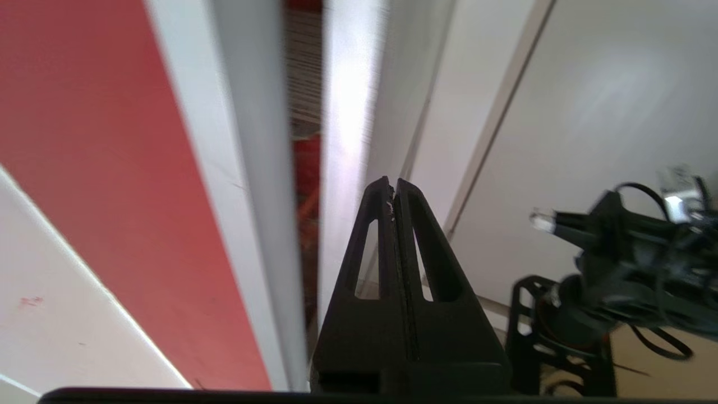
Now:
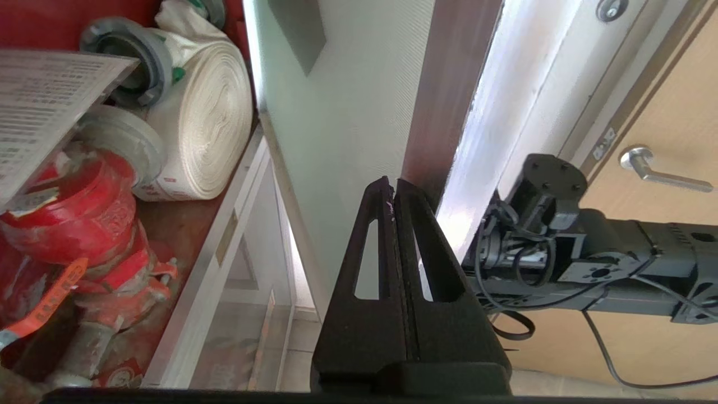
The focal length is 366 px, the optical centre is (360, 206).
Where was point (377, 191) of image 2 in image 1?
on the gripper
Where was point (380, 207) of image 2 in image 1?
on the gripper
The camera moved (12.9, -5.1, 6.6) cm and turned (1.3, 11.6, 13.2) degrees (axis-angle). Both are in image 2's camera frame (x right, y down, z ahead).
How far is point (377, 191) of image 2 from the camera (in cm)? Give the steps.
In image 1: it moves with the camera, so can't triangulate
Depth by eye ≈ 13.5 cm
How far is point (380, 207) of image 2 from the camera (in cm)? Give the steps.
In image 1: it moves with the camera, so can't triangulate
Depth by eye ≈ 12.8 cm
